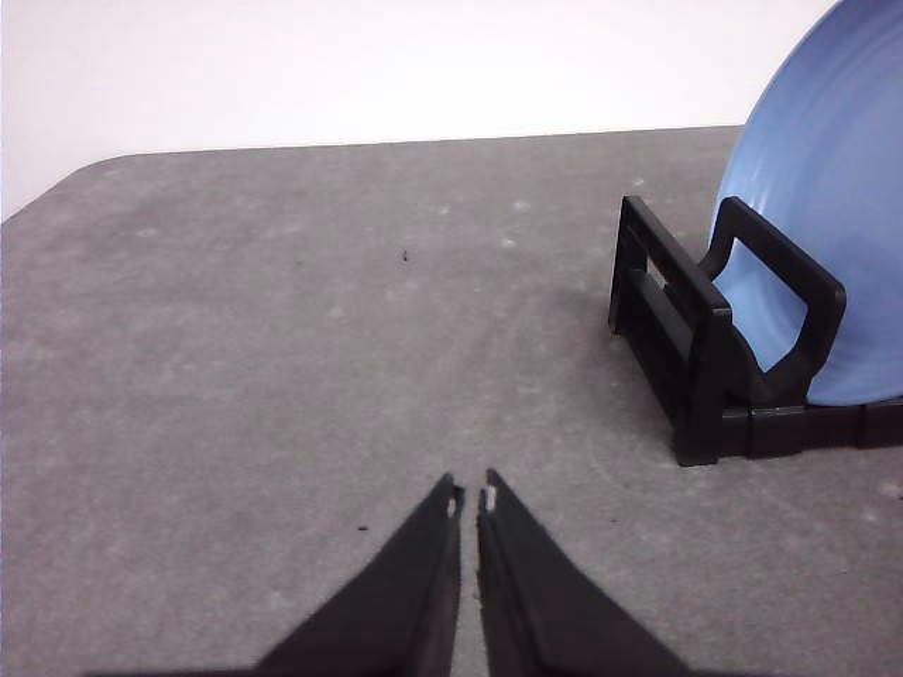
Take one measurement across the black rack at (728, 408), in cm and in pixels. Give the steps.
Actual size ≈ 12.7 cm
Edge pixels: (739, 201), (765, 456)
Size in the image = √((765 - 739)² + (456 - 201)²) = 256 px
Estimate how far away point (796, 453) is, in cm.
28.6
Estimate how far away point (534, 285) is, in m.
0.42
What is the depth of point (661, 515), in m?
0.26
